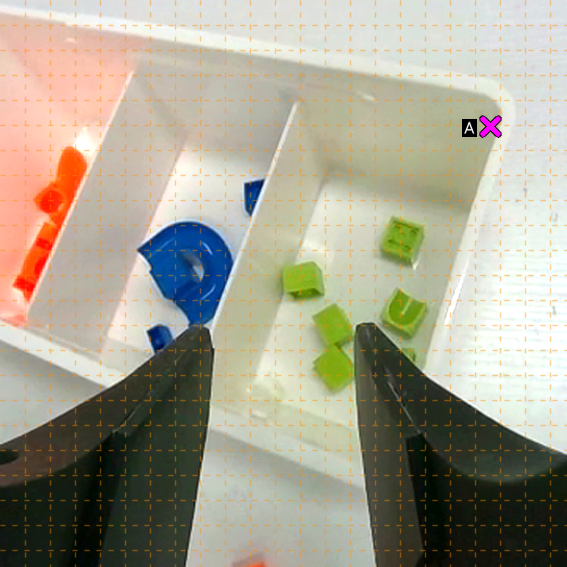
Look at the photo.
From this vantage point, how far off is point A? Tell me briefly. Point A appears at a camera distance of 21.8 centimetres.
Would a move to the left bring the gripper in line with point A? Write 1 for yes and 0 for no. 0
